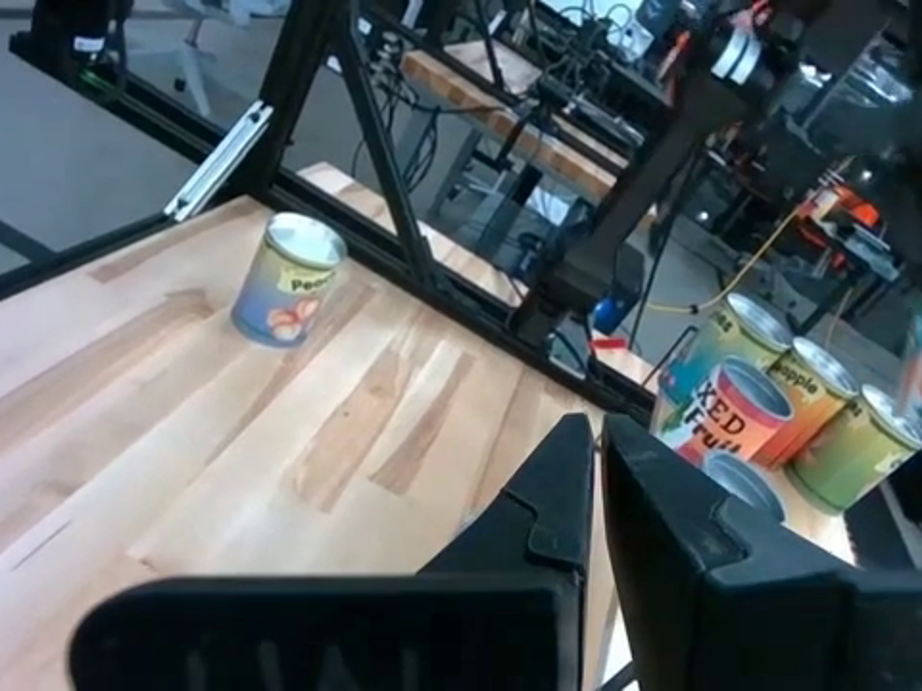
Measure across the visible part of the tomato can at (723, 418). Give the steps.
Physical size ≈ 5.7 cm
Edge pixels: (695, 390), (755, 449)
Apparent size = sqrt((755 - 695)^2 + (449 - 390)^2) = 84 px
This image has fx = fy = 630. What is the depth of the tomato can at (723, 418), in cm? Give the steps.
Depth = focal length * physical size / apparent size = 630 * 5.7 / 84 = 42.8 cm
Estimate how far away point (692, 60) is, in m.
0.553
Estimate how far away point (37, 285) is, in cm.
46.4
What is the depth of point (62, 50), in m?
0.669
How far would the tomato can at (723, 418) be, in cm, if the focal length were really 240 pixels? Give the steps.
Depth = focal length * physical size / apparent size = 240 * 5.7 / 84 = 16.3 cm
